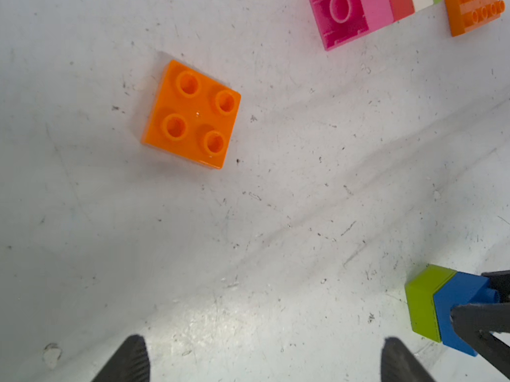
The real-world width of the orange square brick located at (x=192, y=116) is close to thirty-two millimetres.
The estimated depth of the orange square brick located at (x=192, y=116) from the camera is one hundred twenty-seven millimetres.
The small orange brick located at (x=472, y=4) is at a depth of two hundred forty-eight millimetres.
